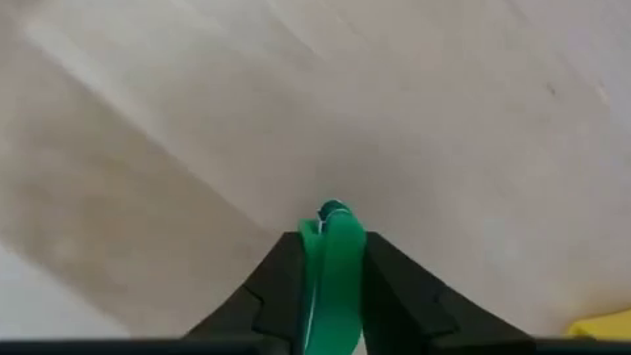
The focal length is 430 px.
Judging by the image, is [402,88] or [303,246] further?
[402,88]

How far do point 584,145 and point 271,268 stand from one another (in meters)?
0.108

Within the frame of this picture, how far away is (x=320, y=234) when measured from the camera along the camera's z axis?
10.4 cm

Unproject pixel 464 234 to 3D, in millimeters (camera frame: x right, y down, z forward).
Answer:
(45, 17, 133)

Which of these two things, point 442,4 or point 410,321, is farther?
point 442,4

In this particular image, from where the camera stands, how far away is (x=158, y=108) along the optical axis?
11.5cm

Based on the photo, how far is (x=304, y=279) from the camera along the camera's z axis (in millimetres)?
88

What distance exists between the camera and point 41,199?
114 millimetres

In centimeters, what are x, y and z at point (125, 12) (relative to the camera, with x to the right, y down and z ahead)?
(-5.0, -4.4, 11.0)

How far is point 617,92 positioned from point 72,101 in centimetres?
15.7

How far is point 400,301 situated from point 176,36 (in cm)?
8.8

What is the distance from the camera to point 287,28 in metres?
0.116

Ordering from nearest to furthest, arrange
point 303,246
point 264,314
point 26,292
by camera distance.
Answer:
1. point 264,314
2. point 303,246
3. point 26,292

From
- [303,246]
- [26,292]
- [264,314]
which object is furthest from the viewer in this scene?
[26,292]

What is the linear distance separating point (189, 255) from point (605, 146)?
5.11 inches

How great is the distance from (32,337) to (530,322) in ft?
0.504

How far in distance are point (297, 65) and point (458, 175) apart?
0.057 m

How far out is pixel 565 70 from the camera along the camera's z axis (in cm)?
12.9

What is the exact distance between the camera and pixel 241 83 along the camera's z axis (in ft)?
0.383

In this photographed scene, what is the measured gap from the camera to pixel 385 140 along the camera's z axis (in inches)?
4.91

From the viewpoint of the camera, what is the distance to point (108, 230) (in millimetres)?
118

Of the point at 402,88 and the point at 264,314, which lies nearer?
the point at 264,314

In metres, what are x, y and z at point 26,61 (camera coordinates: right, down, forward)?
(-0.076, -0.031, 0.108)
